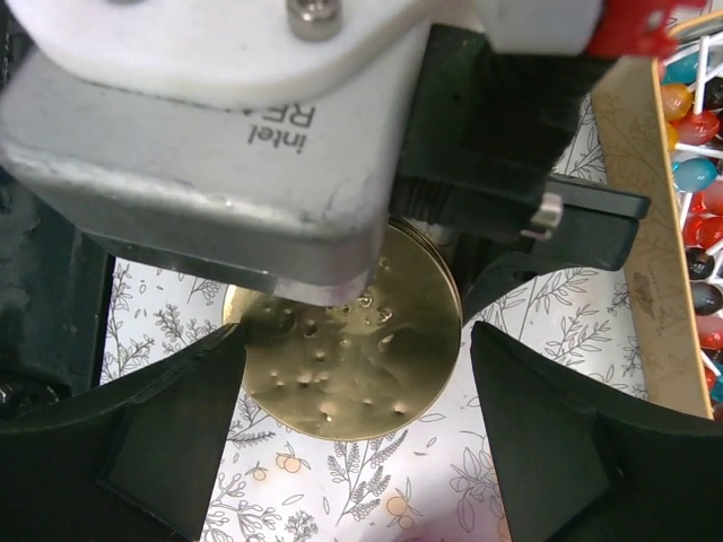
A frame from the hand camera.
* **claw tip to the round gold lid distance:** 14 mm
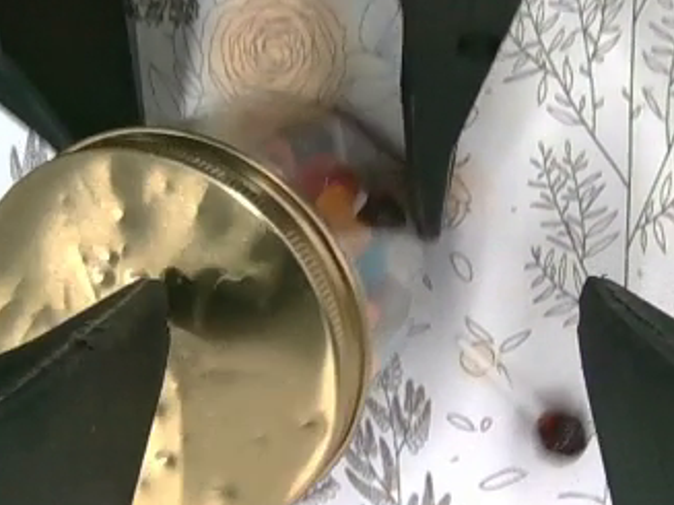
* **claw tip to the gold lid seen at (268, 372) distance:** 24 mm
